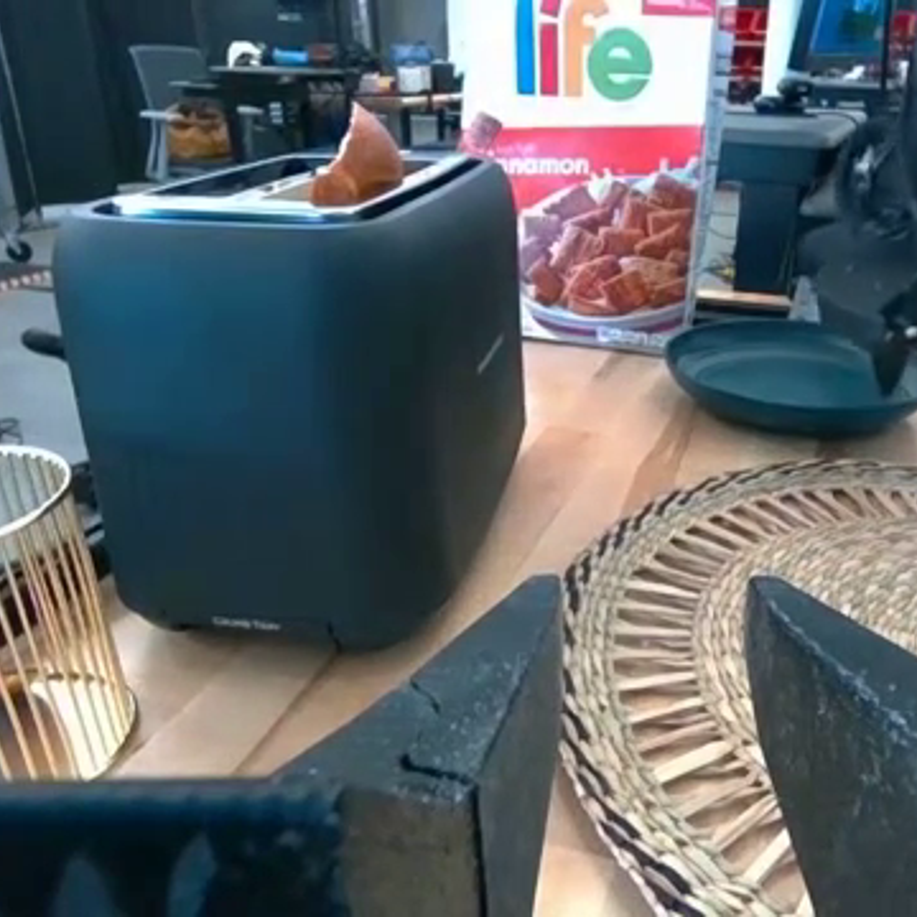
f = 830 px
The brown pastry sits 27.3 centimeters from the gripper's fingertips.
